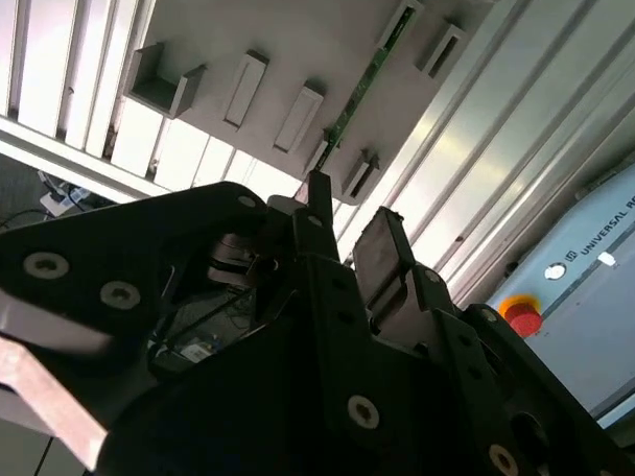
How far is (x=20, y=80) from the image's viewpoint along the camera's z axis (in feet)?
1.101

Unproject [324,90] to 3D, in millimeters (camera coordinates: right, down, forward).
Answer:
(5, -112, 312)

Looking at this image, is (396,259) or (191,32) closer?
(396,259)

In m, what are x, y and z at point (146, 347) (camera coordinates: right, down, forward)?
(-0.029, 0.019, 0.072)

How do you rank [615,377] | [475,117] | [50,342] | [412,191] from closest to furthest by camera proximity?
[50,342] → [475,117] → [412,191] → [615,377]

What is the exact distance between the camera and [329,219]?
128 mm

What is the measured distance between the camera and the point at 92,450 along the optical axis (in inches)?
2.44

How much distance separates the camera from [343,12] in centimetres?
28.3

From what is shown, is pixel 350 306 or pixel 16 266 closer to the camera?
pixel 16 266

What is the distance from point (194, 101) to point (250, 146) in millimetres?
54

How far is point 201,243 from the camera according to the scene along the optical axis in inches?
3.81

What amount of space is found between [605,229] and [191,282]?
1.131 feet

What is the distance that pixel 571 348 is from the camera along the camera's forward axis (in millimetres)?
402

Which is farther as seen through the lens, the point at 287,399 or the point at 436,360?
the point at 436,360

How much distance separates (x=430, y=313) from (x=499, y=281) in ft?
1.112

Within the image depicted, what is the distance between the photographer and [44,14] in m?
0.303

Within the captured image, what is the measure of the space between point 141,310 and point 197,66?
0.934ft

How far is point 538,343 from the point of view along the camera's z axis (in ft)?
1.312

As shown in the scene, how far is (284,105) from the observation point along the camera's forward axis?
12.60 inches

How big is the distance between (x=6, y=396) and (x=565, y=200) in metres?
0.398

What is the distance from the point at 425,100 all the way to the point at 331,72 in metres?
0.075

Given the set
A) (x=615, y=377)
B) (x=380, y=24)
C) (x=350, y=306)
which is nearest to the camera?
(x=350, y=306)

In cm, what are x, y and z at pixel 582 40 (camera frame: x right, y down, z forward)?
(19.1, -14.3, 29.1)
